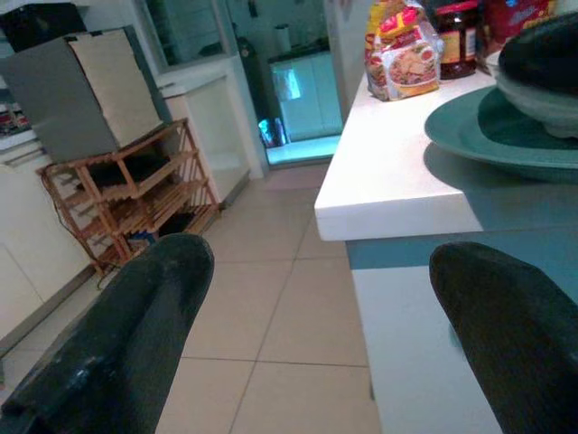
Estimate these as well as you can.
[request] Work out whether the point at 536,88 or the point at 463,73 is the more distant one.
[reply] the point at 463,73
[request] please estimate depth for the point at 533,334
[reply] 64 millimetres
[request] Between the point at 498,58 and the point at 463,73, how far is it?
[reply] 340 millimetres
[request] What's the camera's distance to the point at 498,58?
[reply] 291 millimetres
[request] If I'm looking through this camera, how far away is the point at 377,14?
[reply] 575 millimetres
